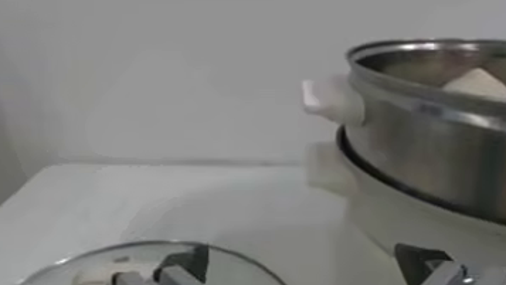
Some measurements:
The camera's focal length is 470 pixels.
Q: Quick check: width of the white handle at 333,101 in cm? Format: JSON
A: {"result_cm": 4.4}
